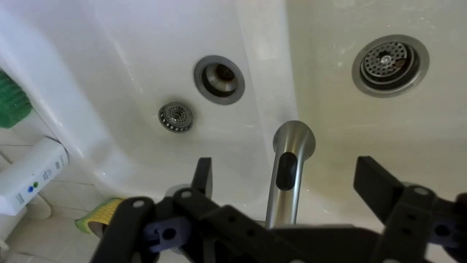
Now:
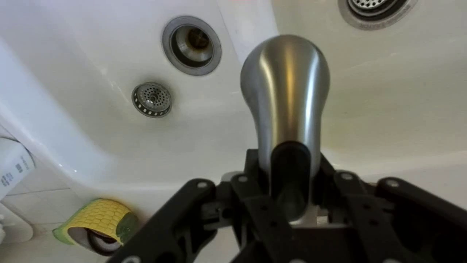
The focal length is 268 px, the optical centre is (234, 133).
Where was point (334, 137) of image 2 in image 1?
[329, 185]
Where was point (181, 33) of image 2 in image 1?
[211, 66]
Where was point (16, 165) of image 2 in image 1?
[56, 162]
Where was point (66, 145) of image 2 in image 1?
[97, 148]
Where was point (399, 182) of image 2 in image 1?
on the gripper
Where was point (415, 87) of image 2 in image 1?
[406, 152]
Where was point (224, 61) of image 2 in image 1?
[244, 97]
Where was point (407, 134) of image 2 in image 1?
hidden
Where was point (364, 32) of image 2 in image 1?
[371, 98]
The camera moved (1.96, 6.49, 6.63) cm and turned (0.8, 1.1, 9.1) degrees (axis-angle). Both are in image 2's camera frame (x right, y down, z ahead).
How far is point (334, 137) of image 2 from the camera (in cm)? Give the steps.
Same point in image 1: (329, 185)
Lens distortion: small
With the camera's turn undone = (329, 185) rotated by (-0.8, -1.1, -9.1) degrees = (331, 173)
Parallax in y = 173 - 137 = 36 px
Pixels from centre = 173 - 133 = 40 px
Depth = (focal length * move down - pixels from centre * move ahead) / parallax = (268 * 6.49 - 40 * 6.63) / 36 = (1739.32 - 265.2) / 36 = 1474.12 / 36 = 40.9 cm
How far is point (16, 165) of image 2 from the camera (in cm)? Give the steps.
Same point in image 1: (56, 162)
Lens distortion: small
With the camera's turn undone = (56, 162) rotated by (-0.8, -1.1, -9.1) degrees = (55, 195)
Parallax in x = 55 - 16 = 39 px
Pixels from centre = 55 - 234 = -179 px
Depth = (focal length * move right - pixels from centre * move ahead) / parallax = (268 * 1.96 - (-179) * 6.63) / 39 = (525.28 - (-1186.77)) / 39 = 1712.05 / 39 = 43.9 cm
